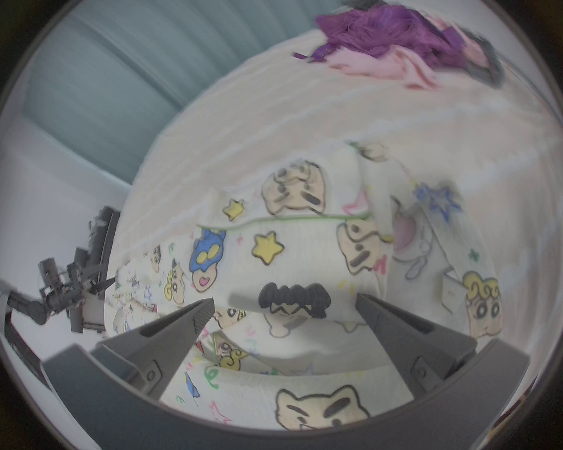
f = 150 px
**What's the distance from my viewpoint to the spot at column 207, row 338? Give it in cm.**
roughly 10.5cm

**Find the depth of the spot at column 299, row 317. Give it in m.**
roughly 0.092m

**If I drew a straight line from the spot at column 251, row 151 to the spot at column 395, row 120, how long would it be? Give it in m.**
roughly 0.162m

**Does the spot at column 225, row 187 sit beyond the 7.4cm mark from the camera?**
yes

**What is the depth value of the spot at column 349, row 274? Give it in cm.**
roughly 8.3cm

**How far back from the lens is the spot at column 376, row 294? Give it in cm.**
roughly 7.7cm

